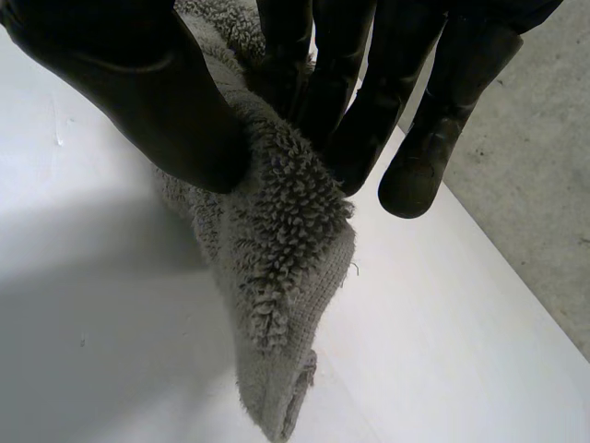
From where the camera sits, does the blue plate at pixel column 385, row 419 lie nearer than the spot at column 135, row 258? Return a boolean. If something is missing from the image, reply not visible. not visible
what's the real distance the desk at pixel column 434, row 350 to the spot at column 28, row 126
Use a full sentence. If something is missing from the image, reply not visible. The real-world distance between the desk at pixel column 434, row 350 and the spot at column 28, row 126 is approximately 0.279 metres.
